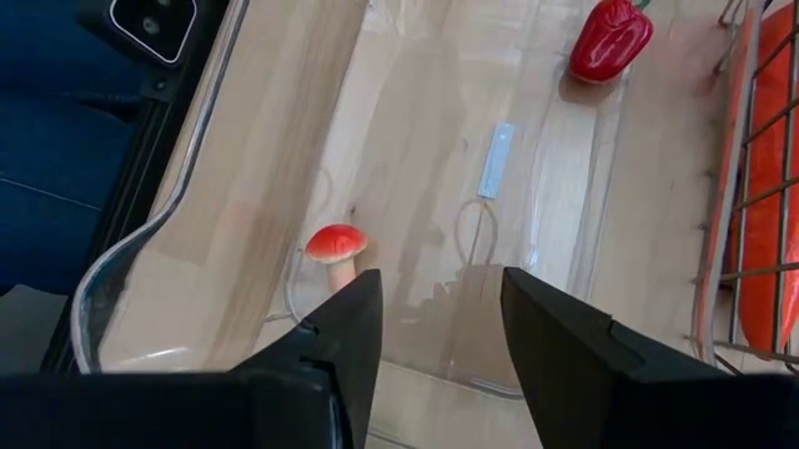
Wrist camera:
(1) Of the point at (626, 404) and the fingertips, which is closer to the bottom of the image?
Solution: The point at (626, 404)
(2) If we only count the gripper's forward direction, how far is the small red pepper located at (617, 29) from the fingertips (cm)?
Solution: 10.4 centimetres
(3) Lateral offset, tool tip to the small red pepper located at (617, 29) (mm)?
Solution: 86 millimetres to the right
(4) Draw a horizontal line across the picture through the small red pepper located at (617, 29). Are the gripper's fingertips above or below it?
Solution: Below
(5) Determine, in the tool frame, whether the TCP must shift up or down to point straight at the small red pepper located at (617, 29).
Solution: Up
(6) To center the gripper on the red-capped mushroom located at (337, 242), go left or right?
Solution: Left
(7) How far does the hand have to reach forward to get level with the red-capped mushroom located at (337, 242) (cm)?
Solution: 7.4 centimetres
